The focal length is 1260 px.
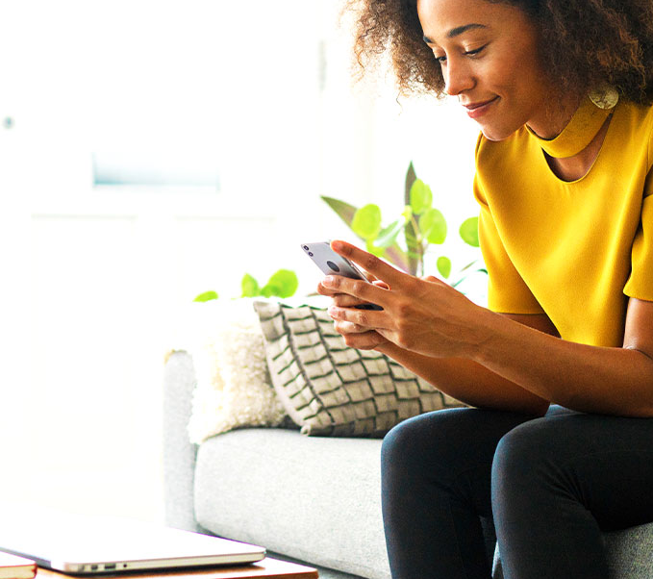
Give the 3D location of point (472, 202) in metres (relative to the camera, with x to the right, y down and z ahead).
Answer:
(0.36, -0.22, 3.14)

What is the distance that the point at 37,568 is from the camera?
1.11m

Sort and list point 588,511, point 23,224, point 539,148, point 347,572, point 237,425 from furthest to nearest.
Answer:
1. point 23,224
2. point 237,425
3. point 347,572
4. point 539,148
5. point 588,511

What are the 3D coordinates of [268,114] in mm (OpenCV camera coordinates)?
(-167, -506, 3637)

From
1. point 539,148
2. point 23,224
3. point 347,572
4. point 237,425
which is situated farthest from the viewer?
point 23,224

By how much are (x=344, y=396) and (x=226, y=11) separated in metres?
1.78

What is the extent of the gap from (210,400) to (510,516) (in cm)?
103

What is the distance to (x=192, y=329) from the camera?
2.24m

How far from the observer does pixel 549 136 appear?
1474mm

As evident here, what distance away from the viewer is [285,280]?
2.71m

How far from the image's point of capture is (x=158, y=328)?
3.46 meters

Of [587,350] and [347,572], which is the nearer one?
[587,350]

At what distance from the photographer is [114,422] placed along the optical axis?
133 inches

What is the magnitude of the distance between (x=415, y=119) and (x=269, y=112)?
45 centimetres

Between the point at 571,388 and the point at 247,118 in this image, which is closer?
the point at 571,388

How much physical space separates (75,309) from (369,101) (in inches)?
40.9

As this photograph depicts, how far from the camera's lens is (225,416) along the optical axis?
2185mm

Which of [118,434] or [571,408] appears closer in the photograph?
[571,408]

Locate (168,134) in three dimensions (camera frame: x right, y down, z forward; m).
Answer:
(-0.44, -0.43, 3.48)

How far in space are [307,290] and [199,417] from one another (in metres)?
1.25

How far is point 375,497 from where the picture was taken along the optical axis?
176 centimetres

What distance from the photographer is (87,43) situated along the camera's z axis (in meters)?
3.35

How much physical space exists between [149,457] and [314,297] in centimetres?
113
